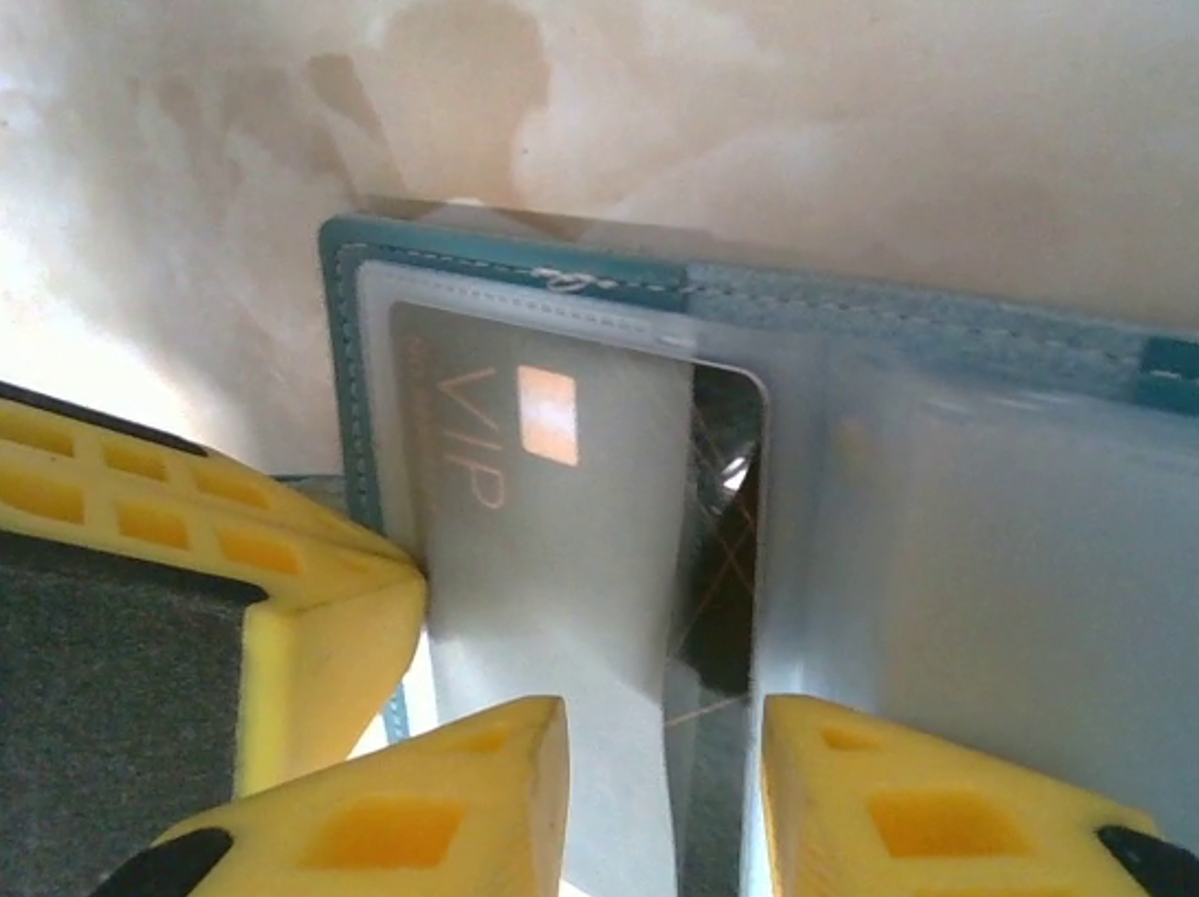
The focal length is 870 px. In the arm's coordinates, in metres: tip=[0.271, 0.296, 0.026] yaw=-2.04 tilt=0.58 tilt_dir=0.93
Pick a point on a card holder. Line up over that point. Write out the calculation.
Card holder: at (1059, 541)
Going straight down, the gripper lands at: (704, 694)
Gap right in the picture ≈ 0.033 m
Gap up in the picture ≈ 0.028 m
Picture right, in the arm's axes = (cos(yaw), sin(yaw)) = (cos(-2.04), sin(-2.04)) = (-0.452, -0.892)
Picture up, in the arm's axes = (-sin(yaw), cos(yaw)) = (0.892, -0.452)
Move = gap right × picture right + gap up × picture up = 0.033 × (-0.452, -0.892) + 0.028 × (0.892, -0.452) = (0.010, -0.042) m
Goal = tip + move = (0.271, 0.296) + (0.010, -0.042) = (0.281, 0.254) m
Length of the move = √(0.010² + (-0.042)²) = 0.043 m
Lined up before the move (within 0.02 m)? 0.043 ≥ 0.02, so no
